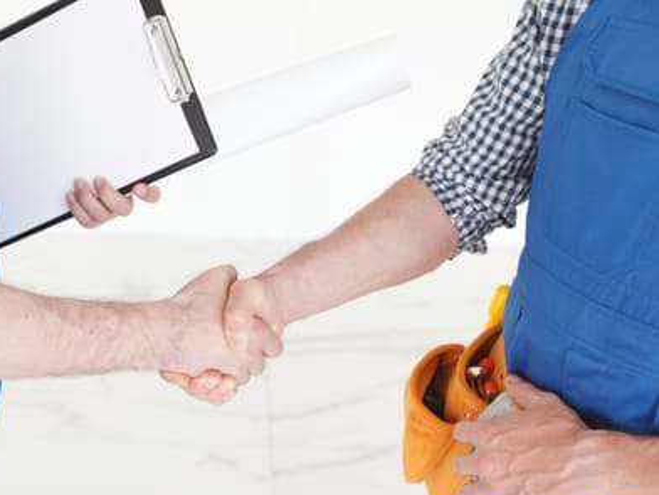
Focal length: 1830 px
Prompt: Compare the white paper roll with the tool belt pouch @ (442, 413): which one is closer to the camera?
Response: the tool belt pouch

Prompt: Would you say the metal clipboard clip lies more than 80 cm from where the camera is? Yes or no?
Response: yes

Prompt: What's the depth of pixel (295, 490) in this frame (cm)?
Response: 242 cm

Prompt: Guess how far pixel (184, 115) is from the lens. I need it in cm.
Response: 168 cm

Prompt: What distance is pixel (276, 472) from the camera at (cm)?
Response: 246 cm

Prompt: Report the depth value at pixel (516, 312). I need it in cm.
Response: 147 cm

Prompt: Kindly provide the distance between the metal clipboard clip @ (168, 59) and the white paper roll @ (305, 95). I need it in cm.
Response: 24 cm

